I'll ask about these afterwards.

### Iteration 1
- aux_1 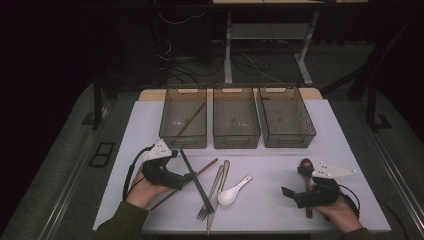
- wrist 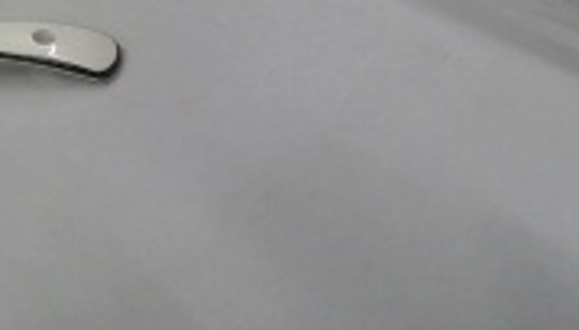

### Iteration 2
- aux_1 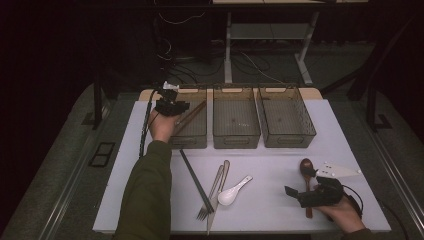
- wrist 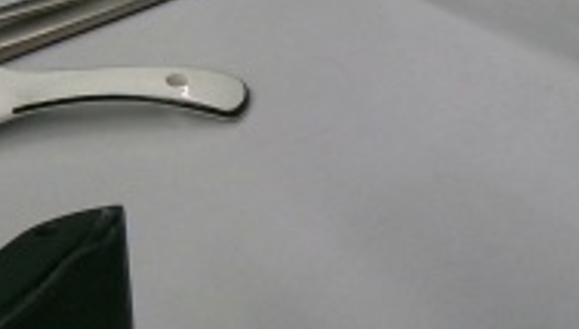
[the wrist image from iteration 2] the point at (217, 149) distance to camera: 0.195 m
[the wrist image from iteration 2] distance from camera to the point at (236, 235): 0.172 m
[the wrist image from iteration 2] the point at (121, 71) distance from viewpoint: 0.207 m
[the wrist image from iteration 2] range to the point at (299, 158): 0.186 m
